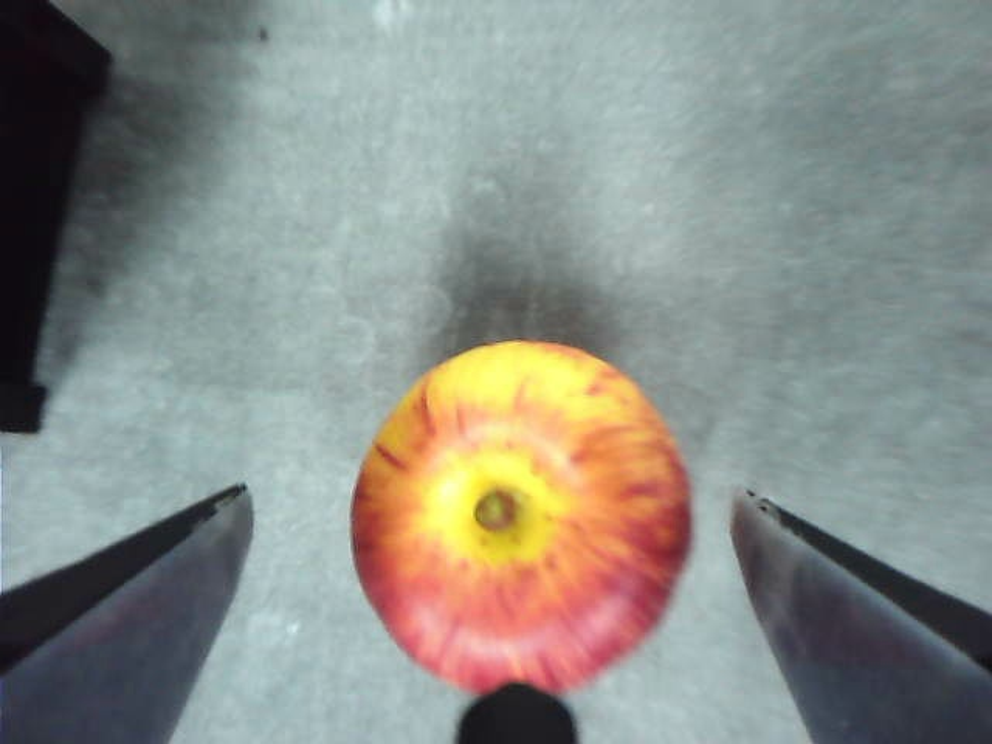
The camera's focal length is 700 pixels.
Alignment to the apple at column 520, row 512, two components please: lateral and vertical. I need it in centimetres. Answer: 0.2 cm right / 0.0 cm down
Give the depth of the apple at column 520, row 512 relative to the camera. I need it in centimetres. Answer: approx. 13.2 cm
